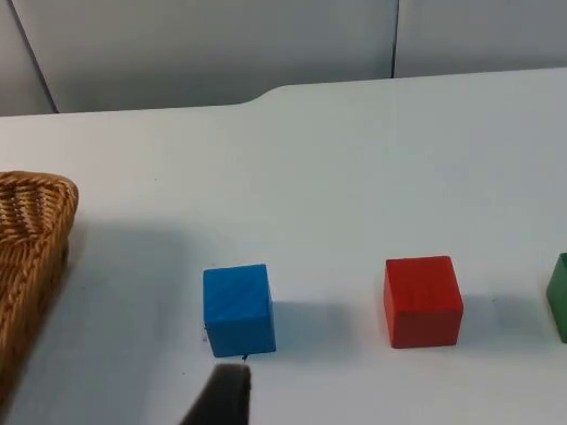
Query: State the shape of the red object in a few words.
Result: A cube
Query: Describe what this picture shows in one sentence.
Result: A blue cube, a red cube and part of a green block sit on a white surface, with part of a brown woven basket at the left edge.
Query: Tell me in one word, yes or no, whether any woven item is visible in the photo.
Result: Yes
Query: Does the red cube at (423,301) fall at a range of less than 20 cm from the camera?
Result: No
